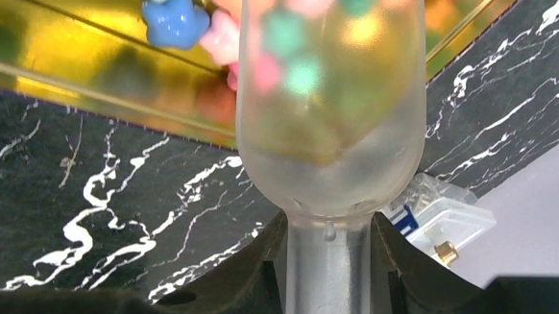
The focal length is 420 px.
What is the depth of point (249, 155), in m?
0.118
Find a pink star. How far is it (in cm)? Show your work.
Position in the image: (220, 38)
Opposite edges: (212, 59), (233, 20)
Size in the image = sqrt((233 - 212)^2 + (59 - 20)^2) = 44 px
True size ≈ 1.8 cm
Distance = focal length * true size / size in the image = 420 * 1.8 / 44 = 17.2 cm
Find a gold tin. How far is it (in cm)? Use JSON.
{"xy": [31, 37], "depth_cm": 12.2}
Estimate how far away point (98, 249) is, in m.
0.269
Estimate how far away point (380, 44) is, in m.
0.112
